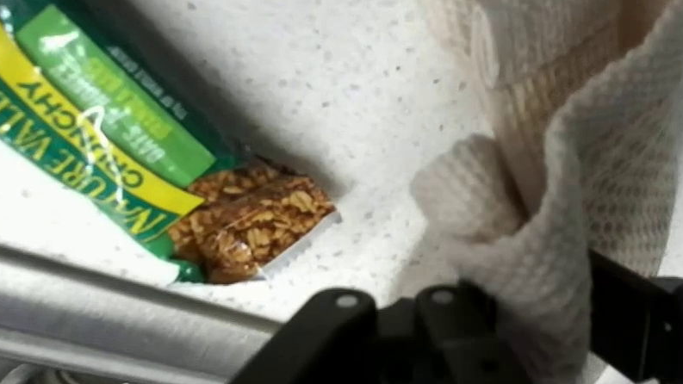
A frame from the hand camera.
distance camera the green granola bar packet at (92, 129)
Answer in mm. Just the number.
165
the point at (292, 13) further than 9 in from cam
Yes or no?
No
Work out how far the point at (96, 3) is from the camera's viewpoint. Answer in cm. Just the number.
16.0
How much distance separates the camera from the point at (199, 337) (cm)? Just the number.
23.6
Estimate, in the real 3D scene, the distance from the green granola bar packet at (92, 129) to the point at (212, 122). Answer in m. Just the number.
0.029
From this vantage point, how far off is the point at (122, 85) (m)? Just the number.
0.160
